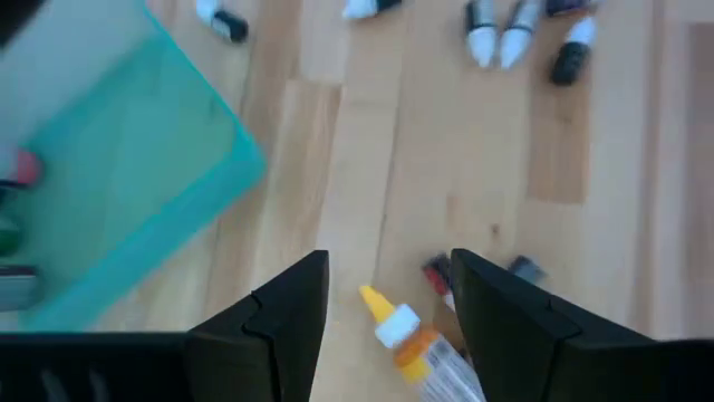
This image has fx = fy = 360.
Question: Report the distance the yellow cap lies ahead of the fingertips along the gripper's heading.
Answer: 0.094 metres

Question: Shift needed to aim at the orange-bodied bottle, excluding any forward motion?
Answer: Right 0.030 metres / down 0.101 metres

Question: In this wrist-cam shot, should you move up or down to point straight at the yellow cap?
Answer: Down

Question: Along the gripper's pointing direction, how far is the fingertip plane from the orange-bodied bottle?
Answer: 0.067 metres

